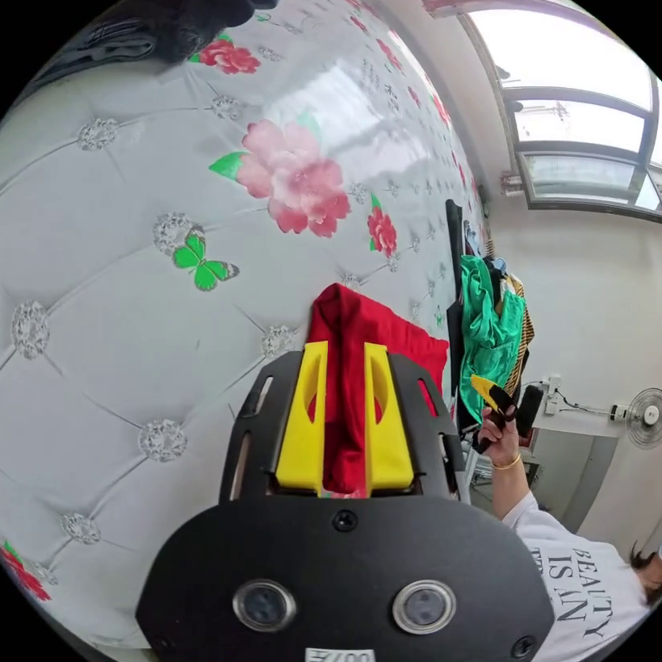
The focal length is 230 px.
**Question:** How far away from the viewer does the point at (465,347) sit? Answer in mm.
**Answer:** 605

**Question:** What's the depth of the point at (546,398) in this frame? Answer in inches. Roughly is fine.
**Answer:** 43

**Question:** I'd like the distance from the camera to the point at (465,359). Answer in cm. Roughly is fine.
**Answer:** 63

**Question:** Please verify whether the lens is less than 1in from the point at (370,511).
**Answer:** nope

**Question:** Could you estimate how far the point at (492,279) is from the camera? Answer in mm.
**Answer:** 592

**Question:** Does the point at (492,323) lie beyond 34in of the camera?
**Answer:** nope

